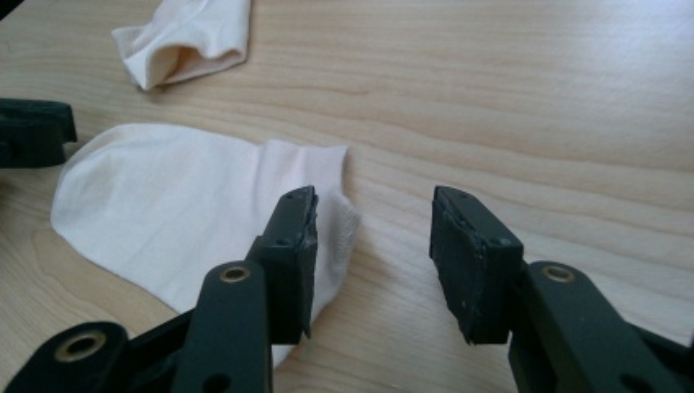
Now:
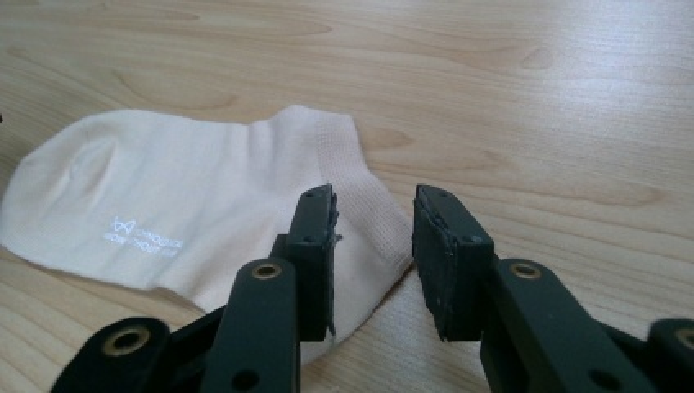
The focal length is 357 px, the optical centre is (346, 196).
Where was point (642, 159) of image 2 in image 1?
out of view
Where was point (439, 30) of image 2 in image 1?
out of view
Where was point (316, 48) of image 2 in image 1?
out of view
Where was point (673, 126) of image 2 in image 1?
out of view
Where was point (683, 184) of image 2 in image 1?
out of view
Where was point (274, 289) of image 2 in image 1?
on the gripper
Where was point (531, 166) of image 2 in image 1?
out of view
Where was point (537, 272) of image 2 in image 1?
on the gripper
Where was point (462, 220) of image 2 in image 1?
on the gripper
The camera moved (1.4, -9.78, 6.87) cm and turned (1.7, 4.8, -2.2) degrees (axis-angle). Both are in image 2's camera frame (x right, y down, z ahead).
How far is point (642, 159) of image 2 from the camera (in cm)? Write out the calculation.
In image 1: out of view, so can't triangulate
Estimated depth ≈ 12.0 cm
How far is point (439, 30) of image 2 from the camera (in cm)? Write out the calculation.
In image 1: out of view, so can't triangulate
Estimated depth ≈ 17.7 cm
